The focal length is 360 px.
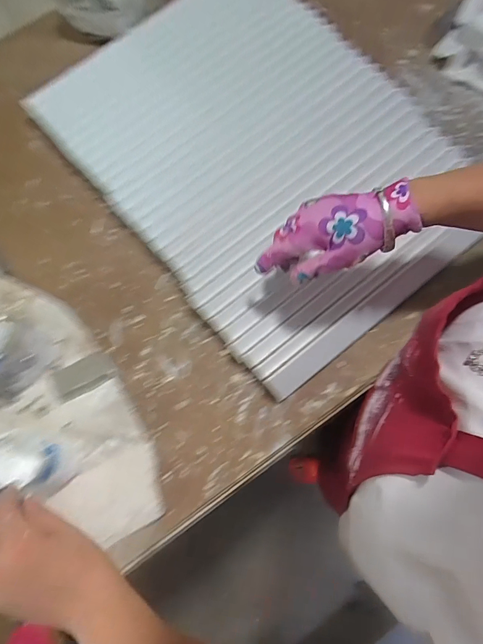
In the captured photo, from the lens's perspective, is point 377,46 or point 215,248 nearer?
point 215,248

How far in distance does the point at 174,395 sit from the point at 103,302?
17.3 centimetres

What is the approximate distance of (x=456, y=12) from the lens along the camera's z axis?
56.9 cm

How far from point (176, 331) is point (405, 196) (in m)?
0.339

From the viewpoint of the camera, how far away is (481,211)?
343 millimetres

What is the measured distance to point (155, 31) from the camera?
61.7cm

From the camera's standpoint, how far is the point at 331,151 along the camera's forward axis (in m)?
0.538

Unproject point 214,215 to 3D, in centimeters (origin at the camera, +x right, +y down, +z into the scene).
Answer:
(-3.2, -14.3, 55.6)

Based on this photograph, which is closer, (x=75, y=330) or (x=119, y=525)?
(x=119, y=525)

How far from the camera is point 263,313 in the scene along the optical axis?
48.9 centimetres

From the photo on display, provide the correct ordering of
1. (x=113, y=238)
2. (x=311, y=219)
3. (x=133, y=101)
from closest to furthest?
(x=311, y=219)
(x=113, y=238)
(x=133, y=101)

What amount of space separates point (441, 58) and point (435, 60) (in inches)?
0.47

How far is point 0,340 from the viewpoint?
0.483m

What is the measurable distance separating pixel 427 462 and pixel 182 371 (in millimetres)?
362

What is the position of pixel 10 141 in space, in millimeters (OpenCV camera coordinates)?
(-364, -278, 698)

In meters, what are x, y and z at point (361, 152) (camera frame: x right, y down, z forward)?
(0.174, -0.229, 0.531)

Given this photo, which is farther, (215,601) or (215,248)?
(215,601)

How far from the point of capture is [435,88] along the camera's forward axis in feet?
1.898

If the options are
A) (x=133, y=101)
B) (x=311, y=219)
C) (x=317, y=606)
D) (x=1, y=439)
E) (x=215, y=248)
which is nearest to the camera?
(x=311, y=219)

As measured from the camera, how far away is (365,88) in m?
0.555

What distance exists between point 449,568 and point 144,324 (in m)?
0.472

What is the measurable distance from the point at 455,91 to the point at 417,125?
10.7 cm

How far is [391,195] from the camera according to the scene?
1.163 ft
